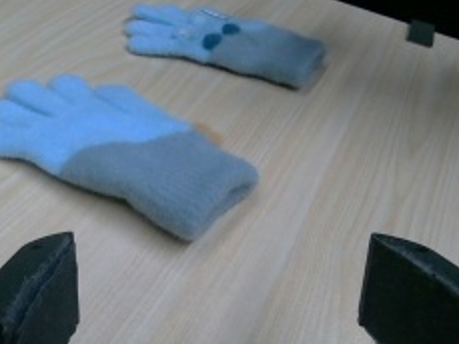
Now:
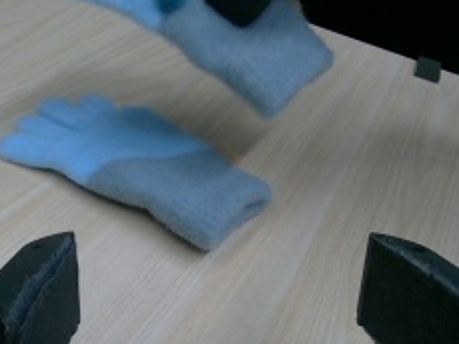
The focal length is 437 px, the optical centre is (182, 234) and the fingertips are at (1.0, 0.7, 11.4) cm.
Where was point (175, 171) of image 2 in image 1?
[154, 155]
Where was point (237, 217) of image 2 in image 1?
[221, 203]
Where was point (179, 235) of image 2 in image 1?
[159, 225]
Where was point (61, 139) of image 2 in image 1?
[31, 125]
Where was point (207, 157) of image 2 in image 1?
[188, 138]
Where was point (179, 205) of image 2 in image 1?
[159, 193]
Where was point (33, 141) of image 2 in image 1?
[1, 128]
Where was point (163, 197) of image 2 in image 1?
[141, 185]
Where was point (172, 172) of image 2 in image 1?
[151, 157]
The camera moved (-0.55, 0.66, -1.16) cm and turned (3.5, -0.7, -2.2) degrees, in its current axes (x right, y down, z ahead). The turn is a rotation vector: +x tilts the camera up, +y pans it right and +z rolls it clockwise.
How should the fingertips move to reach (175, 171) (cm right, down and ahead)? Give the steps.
Match in image 1: (154, 155)
Lens distortion: small
With the camera's turn undone = (154, 155) rotated by (-3.5, 0.7, 2.2) degrees = (162, 181)
Disparity in x = 162 - 175 = -13 px
Pixels from centre = 162 - 182 = -20 px
Depth = (focal length * move right - pixels from centre * move ahead) / disparity = (437 * (-0.55) - (-20) * (-1.16)) / (-13) = (-240.35 - 23.2) / (-13) = -263.55 / (-13) = 20.3 cm
Right of the camera = (x - centre x) * depth / focal length = (175 - 182) * 20.3 / 437 = -0.3 cm
Down from the camera = (y - centre y) * depth / focal length = (171 - 234) * 20.3 / 437 = -2.9 cm
Offset = (right, down, depth) - fingertips = (-0.3, -2.9, 20.3) - (1.0, 0.7, 11.4) = (-1.3, -3.6, 8.9) cm
Between the fingers? no
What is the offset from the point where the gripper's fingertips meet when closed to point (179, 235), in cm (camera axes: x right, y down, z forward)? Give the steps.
Match in image 1: (159, 225)
Lens distortion: small
With the camera's turn undone = (159, 225) rotated by (-3.5, 0.7, 2.2) degrees = (164, 251)
Disparity in y = 251 - 235 = 16 px
Pixels from centre = 251 - 234 = 17 px
Depth = (focal length * move down - pixels from centre * move ahead) / disparity = (437 * 0.66 - 17 * (-1.16)) / 16 = (288.42 - (-19.72)) / 16 = 308.14 / 16 = 19.3 cm
Right of the camera = (x - centre x) * depth / focal length = (179 - 182) * 19.3 / 437 = -0.1 cm
Down from the camera = (y - centre y) * depth / focal length = (235 - 234) * 19.3 / 437 = 0.0 cm
Offset = (right, down, depth) - fingertips = (-0.1, 0.0, 19.3) - (1.0, 0.7, 11.4) = (-1.1, -0.7, 7.9) cm
Between the fingers? no
